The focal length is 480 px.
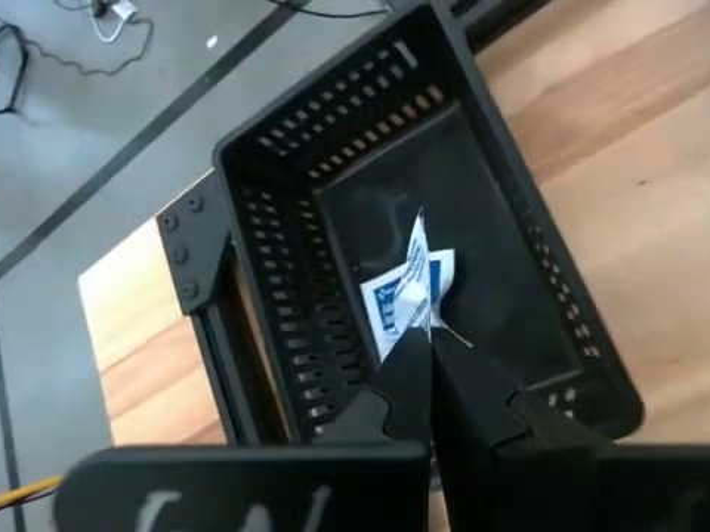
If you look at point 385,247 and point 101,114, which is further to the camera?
point 101,114

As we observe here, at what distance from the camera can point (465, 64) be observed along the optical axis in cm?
15.2

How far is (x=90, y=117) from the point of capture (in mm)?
1875

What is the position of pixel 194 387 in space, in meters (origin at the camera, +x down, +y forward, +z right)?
(0.068, 0.271, -0.089)

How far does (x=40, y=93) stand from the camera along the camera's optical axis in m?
2.078

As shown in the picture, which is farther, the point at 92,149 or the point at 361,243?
the point at 92,149

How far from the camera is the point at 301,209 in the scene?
0.752ft

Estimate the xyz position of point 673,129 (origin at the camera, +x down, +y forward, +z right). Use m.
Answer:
(-0.050, 0.165, 0.116)

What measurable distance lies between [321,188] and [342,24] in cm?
123.5

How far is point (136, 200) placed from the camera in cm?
168.4

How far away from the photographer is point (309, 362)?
0.192 m

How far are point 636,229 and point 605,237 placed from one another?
1.1 centimetres

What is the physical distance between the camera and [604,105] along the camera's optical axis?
17.8 centimetres

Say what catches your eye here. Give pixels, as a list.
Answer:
- single blue-printed packet (410, 284)

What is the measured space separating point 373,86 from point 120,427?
9.97 inches

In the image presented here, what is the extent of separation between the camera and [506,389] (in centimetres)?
7.2

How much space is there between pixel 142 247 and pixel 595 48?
10.46 inches

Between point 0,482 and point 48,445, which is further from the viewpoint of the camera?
point 0,482
